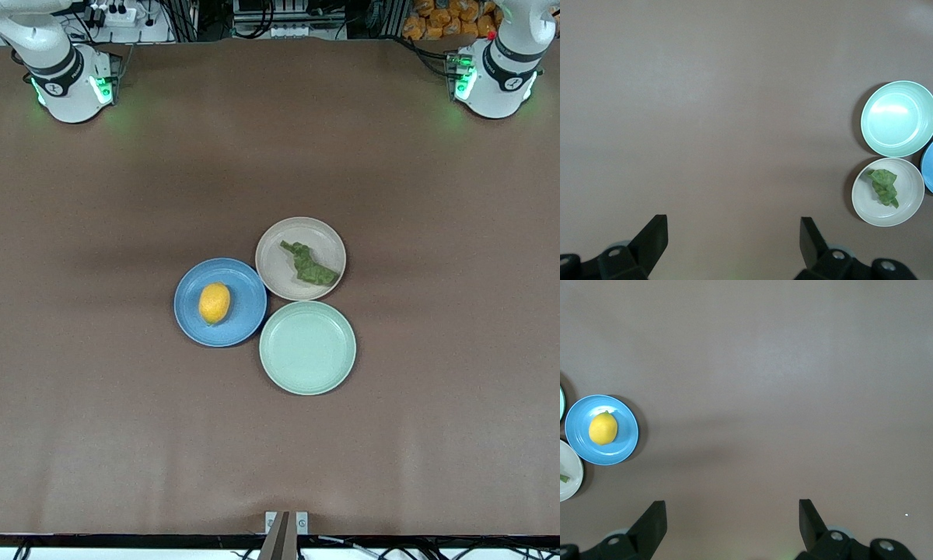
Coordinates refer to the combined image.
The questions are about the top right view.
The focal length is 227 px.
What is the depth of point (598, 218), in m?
0.647
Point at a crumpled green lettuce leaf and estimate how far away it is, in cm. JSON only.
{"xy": [883, 187], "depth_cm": 60.0}
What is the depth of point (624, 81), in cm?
59.0
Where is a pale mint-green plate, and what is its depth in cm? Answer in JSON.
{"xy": [898, 116], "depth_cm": 59.6}
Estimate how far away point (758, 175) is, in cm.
62.7
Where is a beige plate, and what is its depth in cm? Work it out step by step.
Pixel: (905, 211)
Edge pixels: (888, 158), (888, 226)
Size in pixels = 226 − 158 = 68 px
Real size ≈ 19.5 cm
Depth = focal length × real size / size in pixels = 227 × 19.5 / 68 = 65.1 cm
